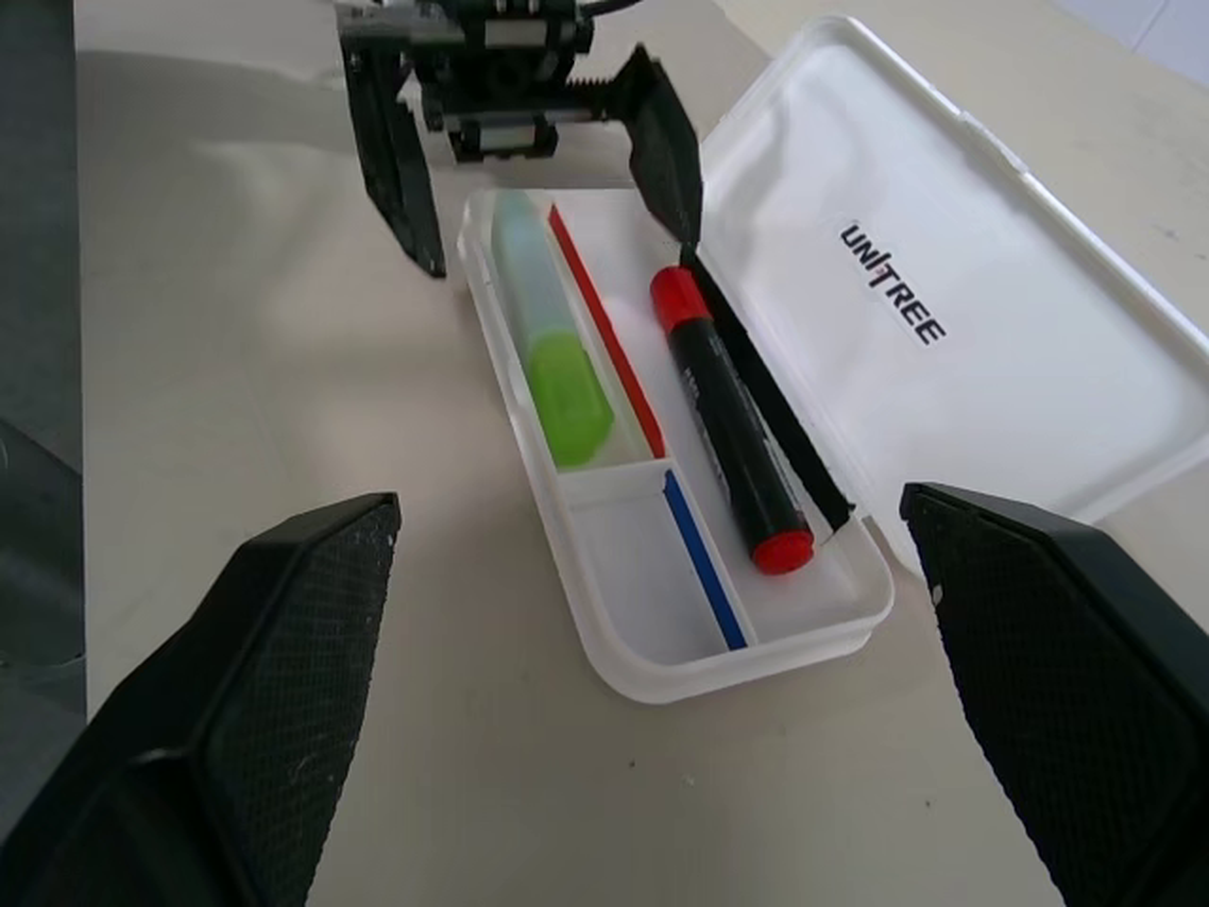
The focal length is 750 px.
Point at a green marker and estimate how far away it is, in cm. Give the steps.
Position in the image: (563, 386)
Edges: (515, 338), (571, 317)
Size in pixels = √((571 − 515)² + (338 − 317)²) = 60 px
Real size ≈ 1.9 cm
Depth = focal length × real size ÷ size in pixels = 750 × 1.9 ÷ 60 = 23.8 cm
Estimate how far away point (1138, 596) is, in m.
0.065
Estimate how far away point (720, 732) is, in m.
0.180
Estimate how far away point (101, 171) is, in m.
0.267
